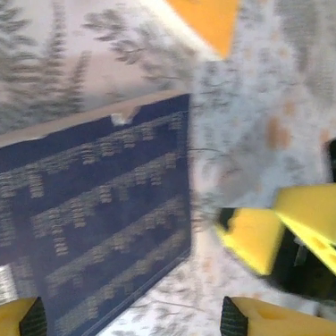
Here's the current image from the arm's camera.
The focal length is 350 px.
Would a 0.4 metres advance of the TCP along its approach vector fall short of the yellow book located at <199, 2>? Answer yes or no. No
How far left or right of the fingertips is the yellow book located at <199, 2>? Right: 47 millimetres
